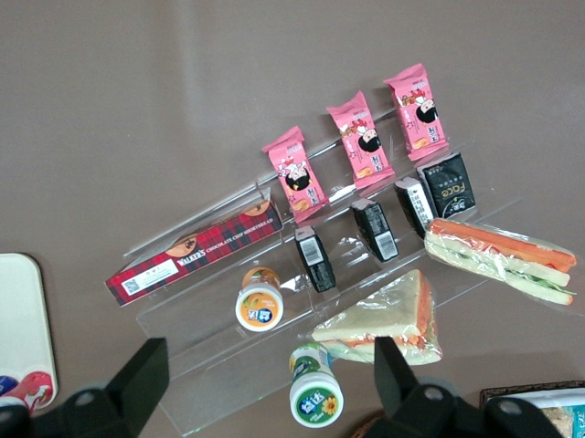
Determine where the sandwich lies with respect to the gripper's fingertips, reporting x, y, z in mm with camera axes x right, y down, z forward. [222, -13, 207]
Write the position of the black packet relative to the camera as x, y, z, in mm, using the axes x right, y down, z forward. [191, -43, 442]
